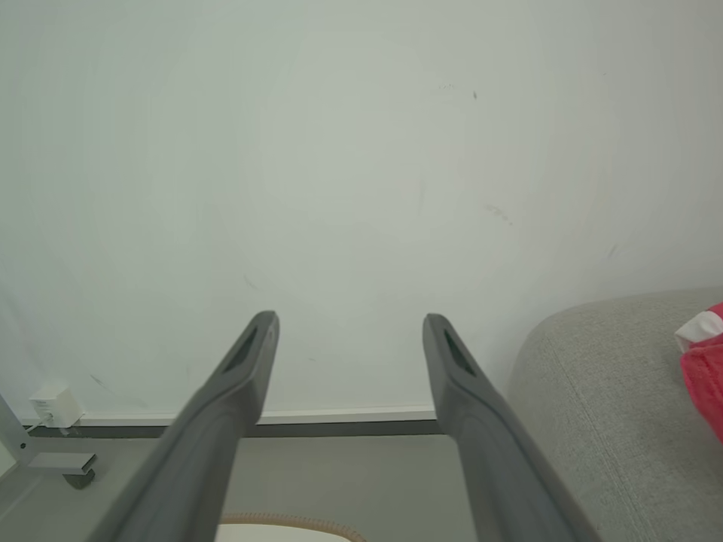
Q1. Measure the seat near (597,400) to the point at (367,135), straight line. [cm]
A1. 43 cm

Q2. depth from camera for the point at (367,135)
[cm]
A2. 54 cm

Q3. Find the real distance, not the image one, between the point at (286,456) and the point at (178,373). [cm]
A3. 29 cm

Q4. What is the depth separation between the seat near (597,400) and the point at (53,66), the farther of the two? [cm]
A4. 26 cm

